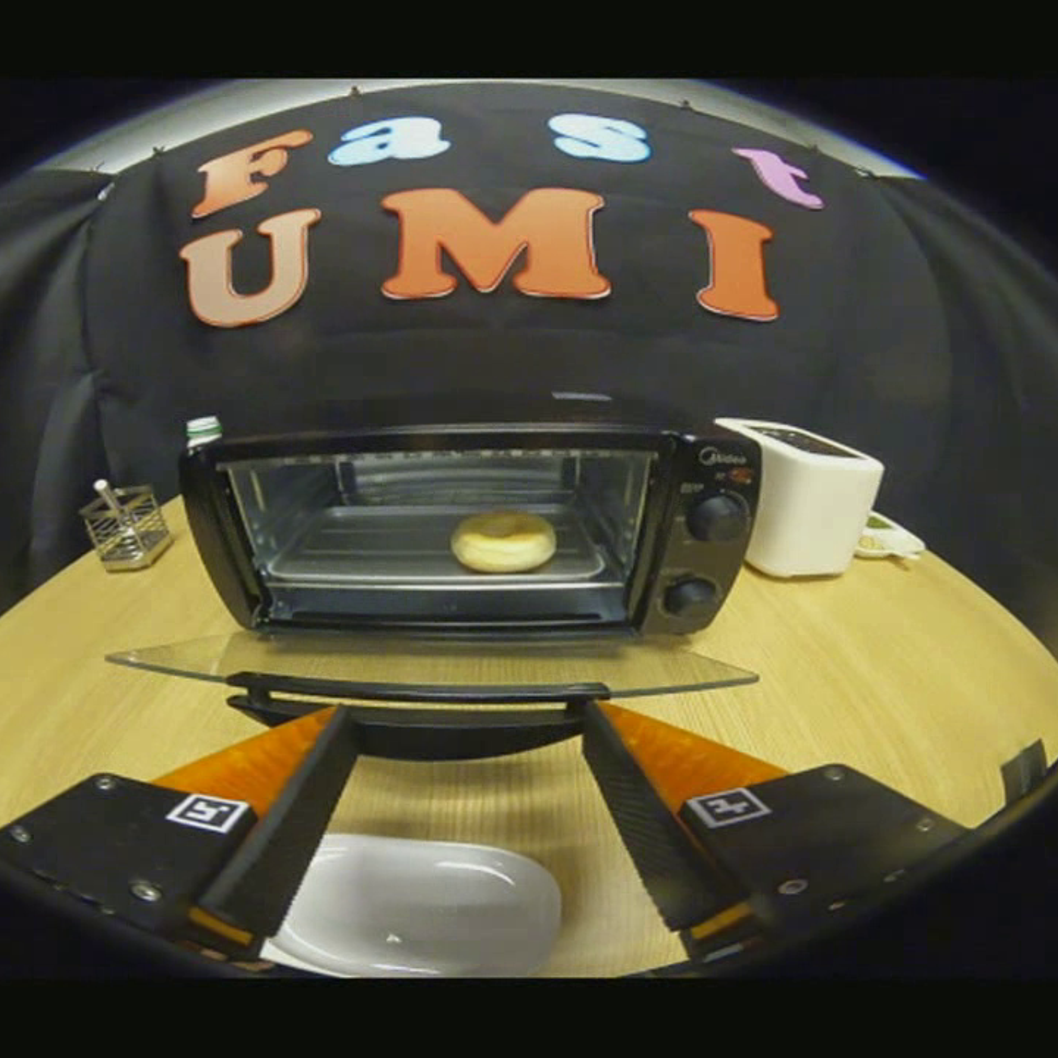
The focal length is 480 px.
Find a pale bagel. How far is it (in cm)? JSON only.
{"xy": [506, 538], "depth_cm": 37.4}
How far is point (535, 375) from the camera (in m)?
0.81
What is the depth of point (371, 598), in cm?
38.6
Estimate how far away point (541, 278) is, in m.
0.69
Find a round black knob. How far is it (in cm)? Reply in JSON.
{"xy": [714, 519], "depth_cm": 29.1}
